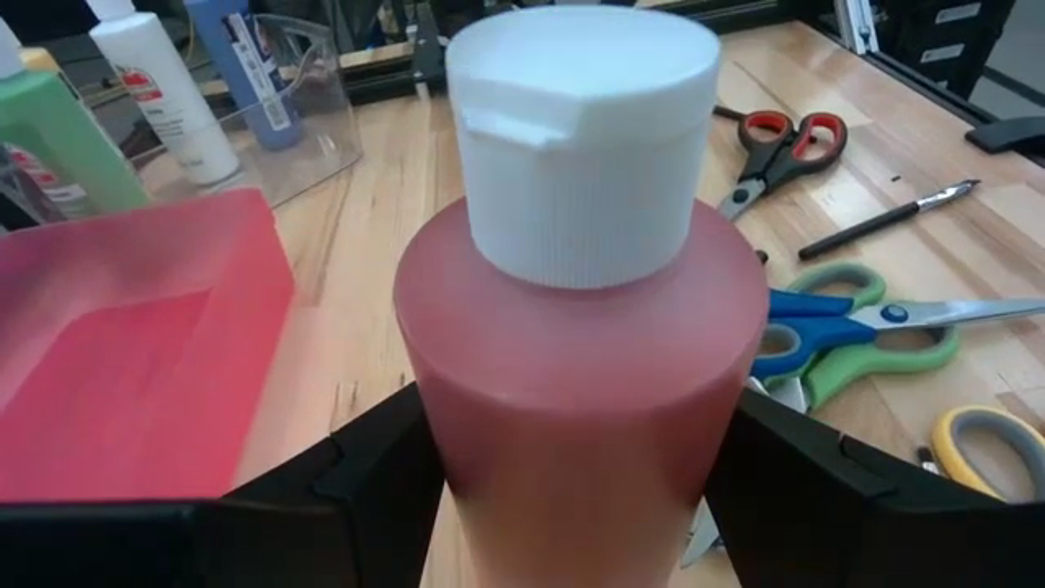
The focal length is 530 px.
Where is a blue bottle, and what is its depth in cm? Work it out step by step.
Pixel: (245, 56)
Opposite edges: (224, 79), (273, 57)
Size in pixels = √((273 − 224)² + (79 − 57)²) = 54 px
Physical size ≈ 4.9 cm
Depth = focal length × physical size ÷ size in pixels = 530 × 4.9 ÷ 54 = 48.1 cm
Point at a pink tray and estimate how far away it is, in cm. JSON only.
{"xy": [147, 293], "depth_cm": 38.1}
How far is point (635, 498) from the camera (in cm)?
7.2
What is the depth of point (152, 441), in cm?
20.4
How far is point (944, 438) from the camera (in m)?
0.216
